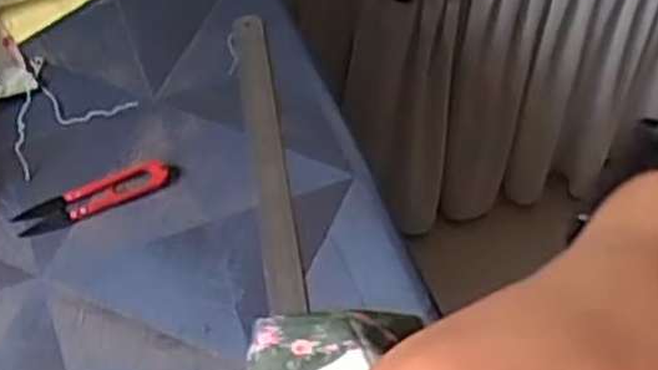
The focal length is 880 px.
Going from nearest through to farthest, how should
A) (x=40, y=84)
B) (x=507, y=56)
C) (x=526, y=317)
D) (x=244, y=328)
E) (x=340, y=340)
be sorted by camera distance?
(x=526, y=317), (x=340, y=340), (x=244, y=328), (x=40, y=84), (x=507, y=56)

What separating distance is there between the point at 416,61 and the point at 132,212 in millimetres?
668

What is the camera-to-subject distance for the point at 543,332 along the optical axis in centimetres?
20.6

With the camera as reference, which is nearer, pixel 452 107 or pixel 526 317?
pixel 526 317

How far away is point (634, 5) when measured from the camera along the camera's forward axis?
1.237 meters

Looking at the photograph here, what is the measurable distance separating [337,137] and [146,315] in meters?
0.202

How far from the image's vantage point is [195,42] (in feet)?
2.484

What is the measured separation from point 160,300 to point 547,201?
0.995 meters

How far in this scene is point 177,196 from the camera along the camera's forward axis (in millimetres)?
673

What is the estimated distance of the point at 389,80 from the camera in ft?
4.154

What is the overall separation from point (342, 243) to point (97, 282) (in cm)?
17.8

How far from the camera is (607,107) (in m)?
1.382

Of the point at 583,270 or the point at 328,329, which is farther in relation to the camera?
the point at 328,329

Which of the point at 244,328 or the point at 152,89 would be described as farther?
the point at 152,89

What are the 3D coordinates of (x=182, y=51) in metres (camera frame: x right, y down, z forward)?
(-0.125, -0.113, 0.754)

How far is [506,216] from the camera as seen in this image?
1.505 metres

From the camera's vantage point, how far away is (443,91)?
4.261 ft

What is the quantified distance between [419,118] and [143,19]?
64.8cm

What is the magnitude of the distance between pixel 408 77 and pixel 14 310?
77.1 centimetres

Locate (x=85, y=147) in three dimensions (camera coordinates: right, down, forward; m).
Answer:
(-0.193, -0.030, 0.697)

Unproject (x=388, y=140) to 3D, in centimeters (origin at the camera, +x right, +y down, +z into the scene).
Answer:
(9.1, -6.8, 136.5)

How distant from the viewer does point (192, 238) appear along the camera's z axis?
2.150 feet

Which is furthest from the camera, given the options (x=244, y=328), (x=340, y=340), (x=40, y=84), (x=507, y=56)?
(x=507, y=56)
